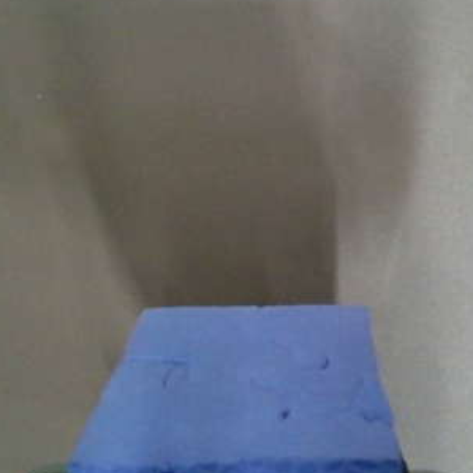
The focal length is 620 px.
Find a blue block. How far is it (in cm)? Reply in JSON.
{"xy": [236, 469], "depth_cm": 10.5}
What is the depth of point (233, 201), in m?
0.186
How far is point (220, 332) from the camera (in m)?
0.146
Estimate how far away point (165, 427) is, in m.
0.113
